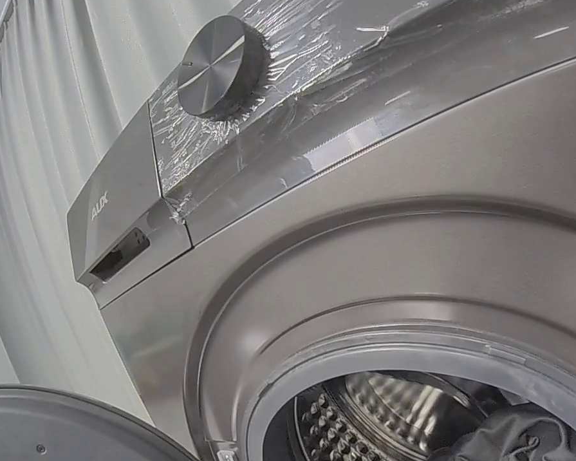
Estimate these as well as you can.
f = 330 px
I wonder if point column 54, row 244 is further away from the camera than point column 92, row 212.
(A) No
(B) Yes
B
I wonder if point column 100, row 87 is further away from the camera than point column 111, row 284.
(A) Yes
(B) No
A
I wonder if point column 190, row 310 is further away from the camera than point column 528, row 50.
(A) No
(B) Yes
B
Please determine how far apart point column 92, row 212 and point column 190, row 310 are.
(A) 316 millimetres
(B) 153 millimetres
(C) 74 millimetres
B
Point column 127, row 427 closer than 600 millimetres to the lens?
(A) Yes
(B) No
A
Distance, point column 100, row 87 to point column 54, row 244?
(A) 1865 millimetres
(B) 869 millimetres
B
